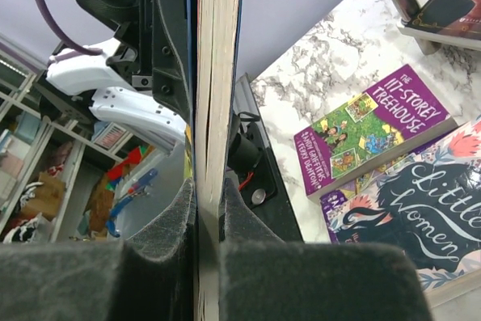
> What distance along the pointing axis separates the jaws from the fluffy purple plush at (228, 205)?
There isn't a fluffy purple plush in this view.
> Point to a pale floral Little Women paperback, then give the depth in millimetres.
(419, 213), 309 mm
